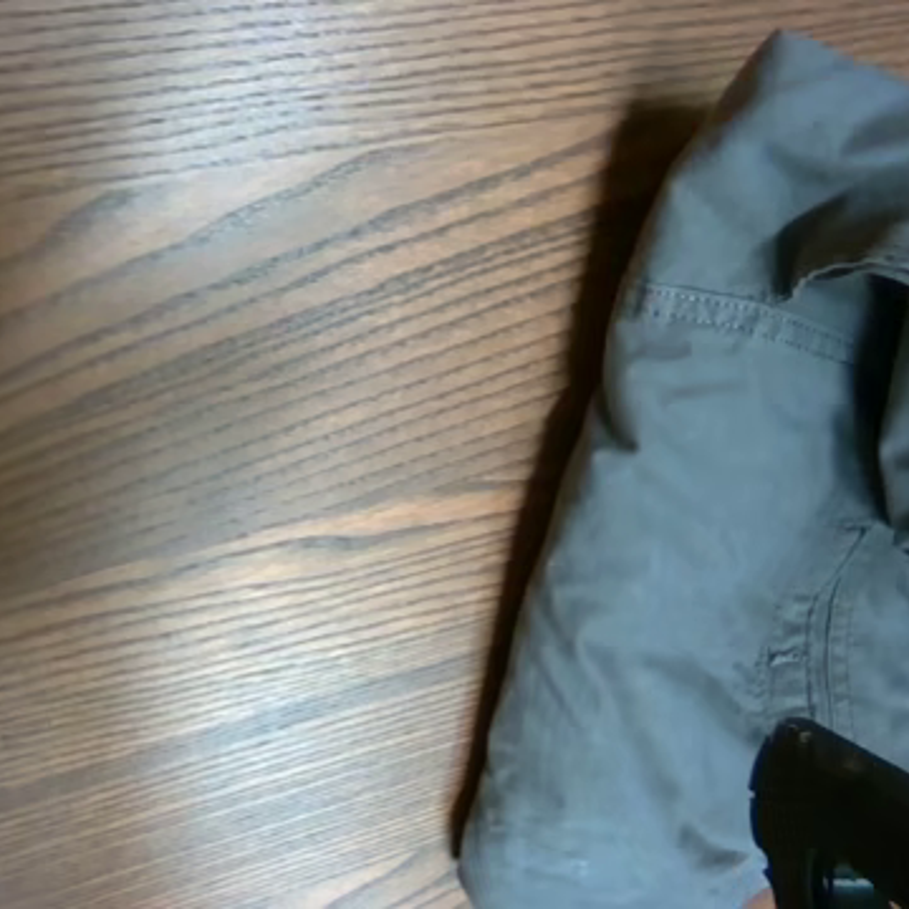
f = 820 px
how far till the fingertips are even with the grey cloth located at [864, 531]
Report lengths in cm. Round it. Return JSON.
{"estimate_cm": 21}
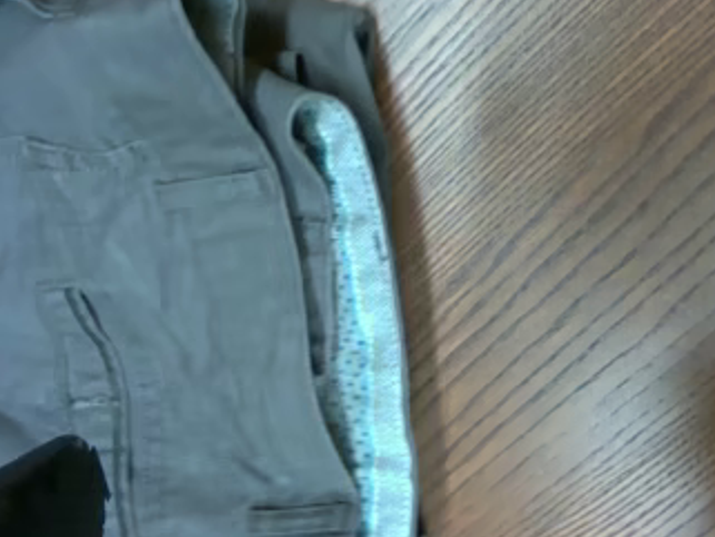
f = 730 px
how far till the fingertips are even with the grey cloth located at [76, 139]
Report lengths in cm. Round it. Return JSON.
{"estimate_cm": 20}
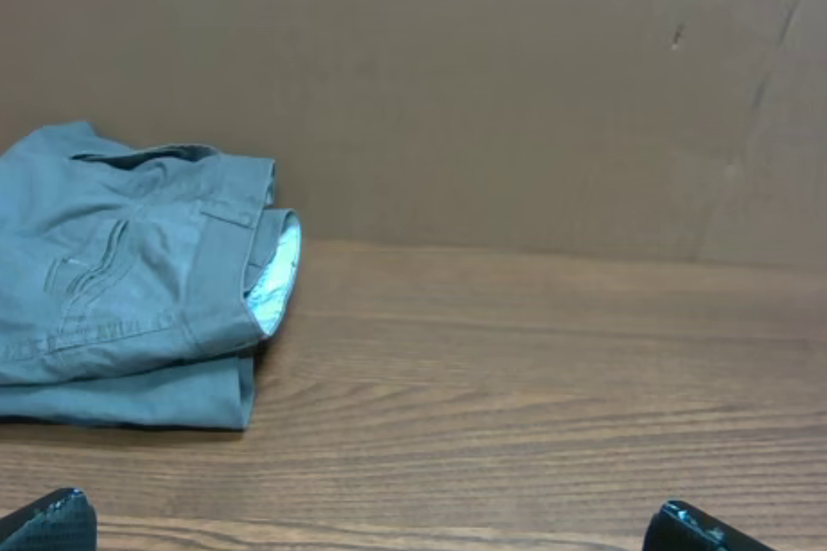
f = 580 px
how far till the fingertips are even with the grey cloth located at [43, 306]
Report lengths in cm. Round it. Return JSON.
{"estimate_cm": 23}
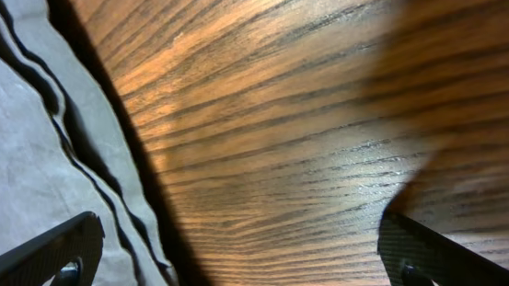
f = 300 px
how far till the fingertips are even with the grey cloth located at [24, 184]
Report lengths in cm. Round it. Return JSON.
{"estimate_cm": 7}
